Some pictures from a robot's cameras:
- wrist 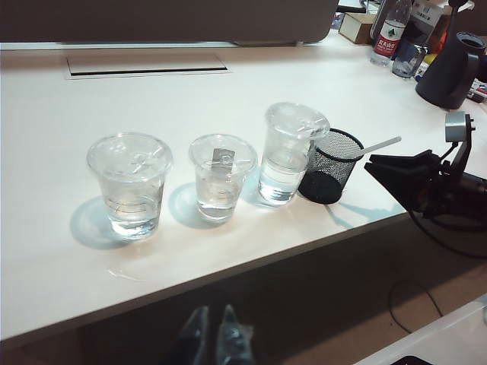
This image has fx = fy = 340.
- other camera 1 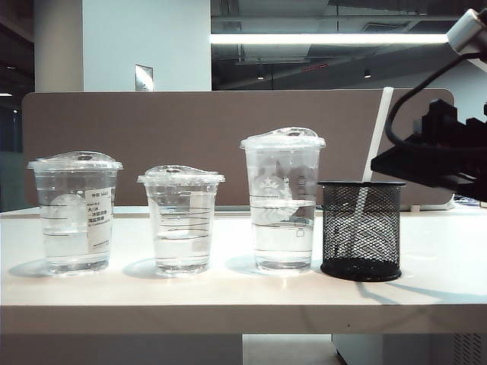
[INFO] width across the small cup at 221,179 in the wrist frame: 0.078 metres
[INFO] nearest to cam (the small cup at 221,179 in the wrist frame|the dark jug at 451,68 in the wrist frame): the small cup
